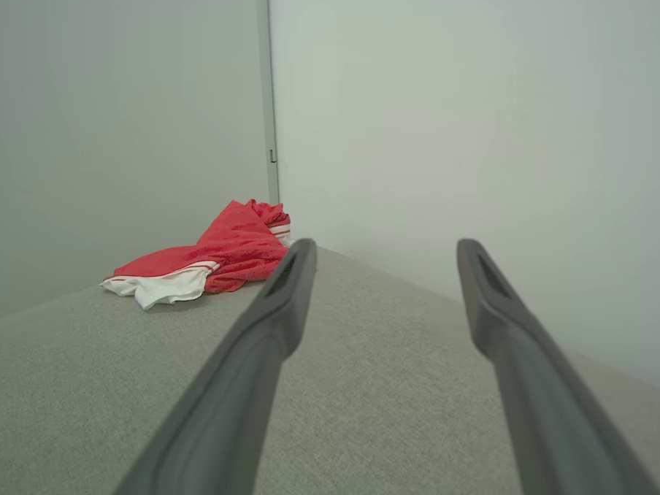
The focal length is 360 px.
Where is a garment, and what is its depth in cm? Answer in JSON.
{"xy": [235, 255], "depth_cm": 48.9}
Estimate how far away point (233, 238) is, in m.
0.52
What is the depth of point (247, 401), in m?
0.07
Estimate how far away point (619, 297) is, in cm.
51.8
